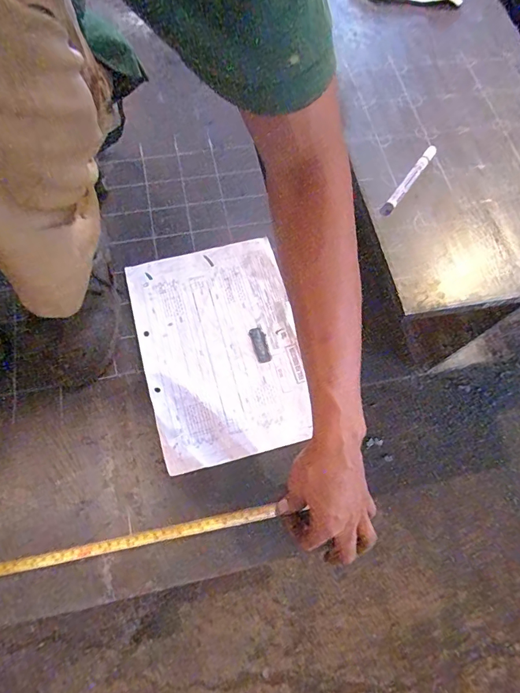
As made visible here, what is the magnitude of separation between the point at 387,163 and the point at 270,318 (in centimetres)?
32.1

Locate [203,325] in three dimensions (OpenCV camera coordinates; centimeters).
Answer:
(-7.7, -2.8, 56.2)

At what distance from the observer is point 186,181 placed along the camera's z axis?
25.47 inches

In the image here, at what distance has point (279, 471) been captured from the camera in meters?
0.488

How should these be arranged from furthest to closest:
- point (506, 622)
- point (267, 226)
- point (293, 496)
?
point (506, 622), point (267, 226), point (293, 496)

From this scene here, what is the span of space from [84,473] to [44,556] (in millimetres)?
93

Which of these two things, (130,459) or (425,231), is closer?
(130,459)

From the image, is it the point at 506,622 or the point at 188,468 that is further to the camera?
the point at 506,622

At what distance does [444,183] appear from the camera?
647mm

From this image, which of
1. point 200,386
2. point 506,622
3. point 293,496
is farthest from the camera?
point 506,622

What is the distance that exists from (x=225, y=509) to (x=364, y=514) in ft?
0.510

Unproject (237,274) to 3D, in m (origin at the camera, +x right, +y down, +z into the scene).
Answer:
(-0.032, -0.103, 0.591)

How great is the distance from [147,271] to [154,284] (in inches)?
0.87

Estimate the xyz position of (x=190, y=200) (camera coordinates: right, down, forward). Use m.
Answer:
(-0.107, -0.225, 0.638)

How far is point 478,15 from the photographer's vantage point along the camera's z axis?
770 mm

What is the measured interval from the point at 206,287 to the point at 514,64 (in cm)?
69.1

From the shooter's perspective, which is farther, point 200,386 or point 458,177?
point 458,177

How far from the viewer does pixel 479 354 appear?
100.3cm

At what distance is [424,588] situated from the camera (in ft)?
3.777

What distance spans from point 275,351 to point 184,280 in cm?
16.4

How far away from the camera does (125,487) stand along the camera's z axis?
48.8 cm

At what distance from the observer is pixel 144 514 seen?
1.555ft

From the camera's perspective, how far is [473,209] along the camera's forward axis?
0.635m
